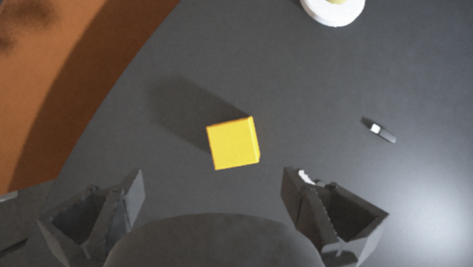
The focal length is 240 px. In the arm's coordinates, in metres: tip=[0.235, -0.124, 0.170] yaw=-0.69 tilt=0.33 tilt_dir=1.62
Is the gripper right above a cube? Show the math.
Cube: pixel (234, 143)
Going straight down, the gripper lands at: (235, 153)
Offset right in the picture ~ -0.001 m
Offset up in the picture ~ 0.011 m
Picture right, in the arm's axes = (cos(yaw), sin(yaw)) = (cos(-0.69), sin(-0.69)) = (0.771, -0.637)
Picture up, in the arm's axes = (-sin(yaw), cos(yaw)) = (0.637, 0.771)
Move = offset right * picture right + offset up * picture up = -0.001 * (0.771, -0.637) + 0.011 * (0.637, 0.771) = (0.006, 0.009) m
Goal = tip + move = (0.235, -0.124) + (0.006, 0.009) = (0.241, -0.115) m
Distance to move = sqrt(0.006**2 + 0.009**2) = 0.011 m
Lined up (within 0.02 m)? 0.011 < 0.02, so yes
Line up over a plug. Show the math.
Plug: pixel (383, 133)
Going straight down, the gripper lands at: (235, 153)
Offset right in the picture ~ 0.188 m
Offset up in the picture ~ 0.015 m
Picture right, in the arm's axes = (cos(yaw), sin(yaw)) = (cos(-0.69), sin(-0.69)) = (0.771, -0.637)
Picture up, in the arm's axes = (-sin(yaw), cos(yaw)) = (0.637, 0.771)
Move = offset right * picture right + offset up * picture up = 0.188 * (0.771, -0.637) + 0.015 * (0.637, 0.771) = (0.155, -0.108) m
Goal = tip + move = (0.235, -0.124) + (0.155, -0.108) = (0.390, -0.232) m
Distance to move = sqrt(0.155**2 + (-0.108)**2) = 0.189 m
Lined up before the move (within 0.02 m)? 0.189 >= 0.02, so no
